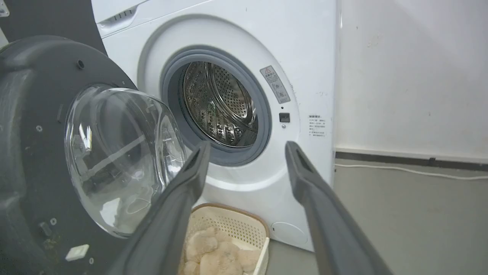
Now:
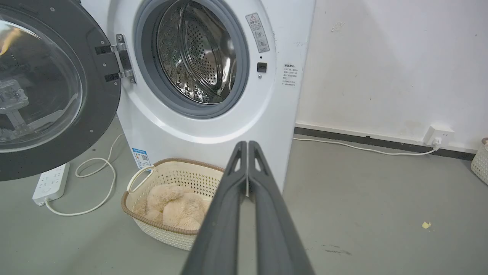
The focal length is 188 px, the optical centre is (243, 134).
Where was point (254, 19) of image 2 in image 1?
[269, 72]
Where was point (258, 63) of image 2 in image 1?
[280, 114]
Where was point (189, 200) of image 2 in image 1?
[224, 252]
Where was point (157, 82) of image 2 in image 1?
[187, 133]
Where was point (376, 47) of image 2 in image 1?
[428, 56]
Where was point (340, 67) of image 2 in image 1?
[384, 83]
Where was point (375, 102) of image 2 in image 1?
[436, 118]
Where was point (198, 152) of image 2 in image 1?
[231, 198]
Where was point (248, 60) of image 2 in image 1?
[268, 110]
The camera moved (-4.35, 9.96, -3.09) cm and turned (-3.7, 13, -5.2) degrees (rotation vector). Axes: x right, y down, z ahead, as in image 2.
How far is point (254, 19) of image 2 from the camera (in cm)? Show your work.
Same point in image 1: (269, 72)
Lens distortion: small
With the camera's turn undone = (269, 72) rotated by (3.7, -13, 5.2) degrees = (232, 60)
Disparity in y = 60 - 19 = 41 px
Pixels from centre = 60 - 134 = -74 px
Depth = (focal length * move down - pixels from centre * move ahead) / disparity = (188 * 9.96 - (-74) * (-3.09)) / 41 = (1872.48 - 228.66) / 41 = 1643.82 / 41 = 40.1 cm
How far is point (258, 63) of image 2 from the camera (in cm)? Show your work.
Same point in image 1: (280, 114)
Lens distortion: small
With the camera's turn undone = (280, 114) rotated by (3.7, -13, 5.2) degrees = (239, 104)
Disparity in y = 104 - 63 = 41 px
Pixels from centre = 104 - 134 = -30 px
Depth = (focal length * move down - pixels from centre * move ahead) / disparity = (188 * 9.96 - (-30) * (-3.09)) / 41 = (1872.48 - 92.7) / 41 = 1779.78 / 41 = 43.4 cm
